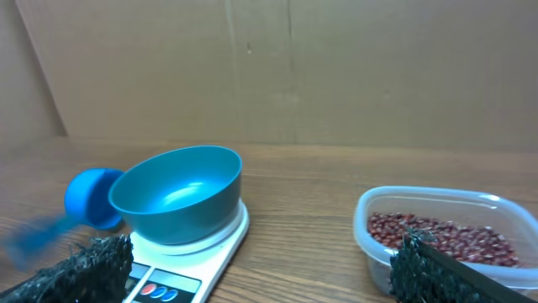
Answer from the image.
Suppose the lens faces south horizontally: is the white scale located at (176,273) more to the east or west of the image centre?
East
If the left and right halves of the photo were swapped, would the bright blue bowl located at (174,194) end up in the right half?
Yes
